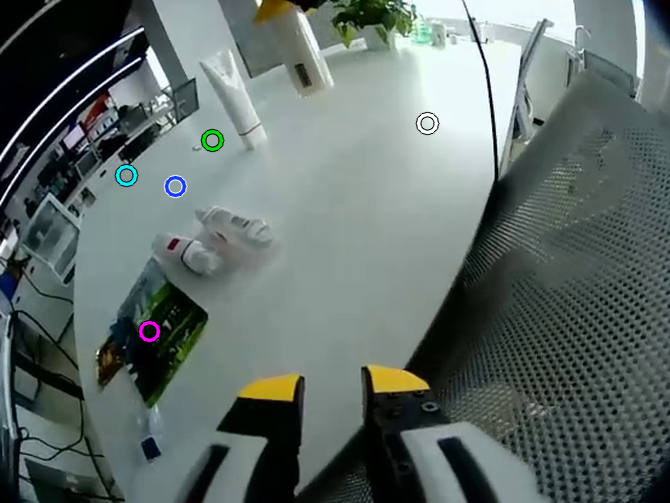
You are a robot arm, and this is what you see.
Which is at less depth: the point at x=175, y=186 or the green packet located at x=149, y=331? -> the green packet located at x=149, y=331
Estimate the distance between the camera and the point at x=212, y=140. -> 50 cm
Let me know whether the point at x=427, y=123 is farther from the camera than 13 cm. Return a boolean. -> true
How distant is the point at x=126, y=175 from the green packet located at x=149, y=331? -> 79 cm
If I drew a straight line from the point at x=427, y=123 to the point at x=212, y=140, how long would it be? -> 46 cm
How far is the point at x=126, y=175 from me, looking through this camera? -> 65 cm
